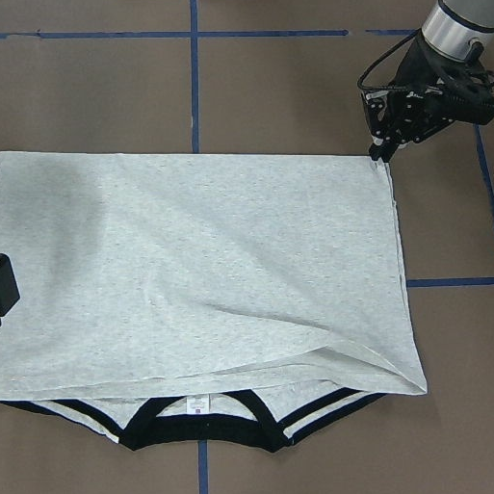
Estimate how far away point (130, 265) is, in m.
0.840
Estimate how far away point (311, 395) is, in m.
0.779
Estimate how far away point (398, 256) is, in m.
0.843
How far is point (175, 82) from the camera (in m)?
0.960
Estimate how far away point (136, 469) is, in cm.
74.4
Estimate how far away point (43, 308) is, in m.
0.807
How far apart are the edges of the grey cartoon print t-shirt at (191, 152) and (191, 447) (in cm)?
37.0
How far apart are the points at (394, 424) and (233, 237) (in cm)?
29.4
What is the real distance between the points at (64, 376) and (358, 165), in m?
0.461
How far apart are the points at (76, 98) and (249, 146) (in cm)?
25.7
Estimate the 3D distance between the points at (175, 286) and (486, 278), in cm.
39.8
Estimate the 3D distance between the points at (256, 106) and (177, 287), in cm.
29.3
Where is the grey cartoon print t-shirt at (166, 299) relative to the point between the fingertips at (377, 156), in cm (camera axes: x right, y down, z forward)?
-27.6, 18.1, -9.7
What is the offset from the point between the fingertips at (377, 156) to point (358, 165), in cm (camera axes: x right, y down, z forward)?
-2.6, 1.2, -0.6
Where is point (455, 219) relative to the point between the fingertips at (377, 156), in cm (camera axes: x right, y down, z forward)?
10.2, 8.5, -1.7
